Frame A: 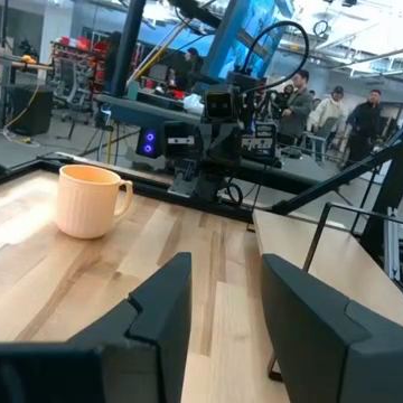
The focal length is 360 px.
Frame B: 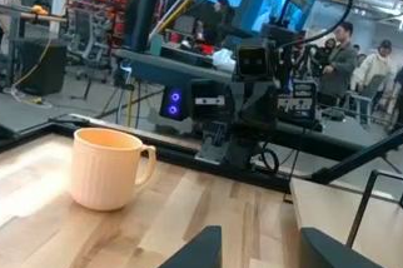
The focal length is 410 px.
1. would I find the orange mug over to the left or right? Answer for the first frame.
left
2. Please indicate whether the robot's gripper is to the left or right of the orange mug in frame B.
right
